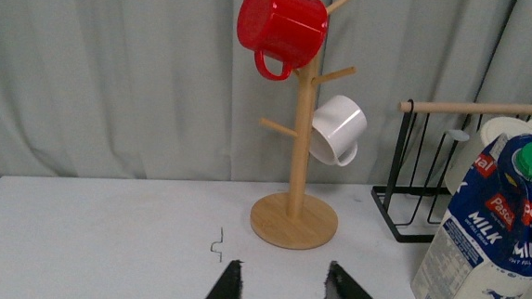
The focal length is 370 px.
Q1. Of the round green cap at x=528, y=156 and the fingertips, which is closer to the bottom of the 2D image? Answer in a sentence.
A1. The fingertips are nearer the bottom of the 2D image than the round green cap at x=528, y=156.

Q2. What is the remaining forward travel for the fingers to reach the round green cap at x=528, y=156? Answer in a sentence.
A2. Measured along the approach axis, the fingertips are short of the round green cap at x=528, y=156 by 7.4 in.

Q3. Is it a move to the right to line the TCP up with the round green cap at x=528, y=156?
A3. yes

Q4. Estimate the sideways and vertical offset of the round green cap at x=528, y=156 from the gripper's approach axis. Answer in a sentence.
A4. The sideways and vertical offset from the gripper's axis to the round green cap at x=528, y=156 is 8.6 in right and 2.2 in down.

